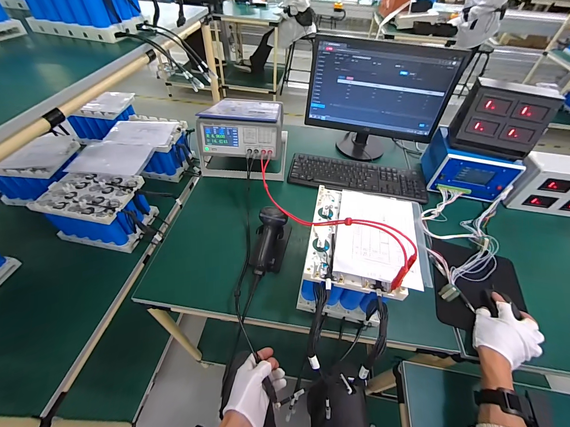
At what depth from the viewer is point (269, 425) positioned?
2.082 feet

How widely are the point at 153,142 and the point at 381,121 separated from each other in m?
0.785

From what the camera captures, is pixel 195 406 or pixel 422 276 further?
pixel 195 406

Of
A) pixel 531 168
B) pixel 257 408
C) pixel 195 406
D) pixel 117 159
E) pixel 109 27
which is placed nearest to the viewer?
pixel 257 408

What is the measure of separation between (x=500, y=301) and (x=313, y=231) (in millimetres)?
427

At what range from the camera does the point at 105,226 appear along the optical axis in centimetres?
69.7

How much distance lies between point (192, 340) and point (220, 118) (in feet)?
3.185

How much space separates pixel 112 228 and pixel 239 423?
0.605 meters

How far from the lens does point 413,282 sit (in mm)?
427

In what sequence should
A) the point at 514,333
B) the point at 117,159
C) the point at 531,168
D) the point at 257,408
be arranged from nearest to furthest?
the point at 257,408 < the point at 514,333 < the point at 531,168 < the point at 117,159

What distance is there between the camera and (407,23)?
2.096 metres

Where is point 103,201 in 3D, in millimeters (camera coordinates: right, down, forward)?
(-516, -36, 719)

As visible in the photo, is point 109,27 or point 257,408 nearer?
point 257,408

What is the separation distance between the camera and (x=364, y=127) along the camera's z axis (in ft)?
2.910

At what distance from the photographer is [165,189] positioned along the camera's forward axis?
2.994 ft

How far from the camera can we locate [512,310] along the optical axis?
0.520 metres

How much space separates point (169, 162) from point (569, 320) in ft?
4.716

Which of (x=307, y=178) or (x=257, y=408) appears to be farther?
(x=307, y=178)

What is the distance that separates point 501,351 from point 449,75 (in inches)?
28.04

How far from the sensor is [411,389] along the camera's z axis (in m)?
0.527

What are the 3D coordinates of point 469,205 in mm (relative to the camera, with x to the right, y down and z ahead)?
(572, -26, 783)

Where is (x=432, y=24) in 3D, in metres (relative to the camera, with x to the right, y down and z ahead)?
(1.198, -1.535, 2.051)

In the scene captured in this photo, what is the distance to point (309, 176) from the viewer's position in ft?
2.703
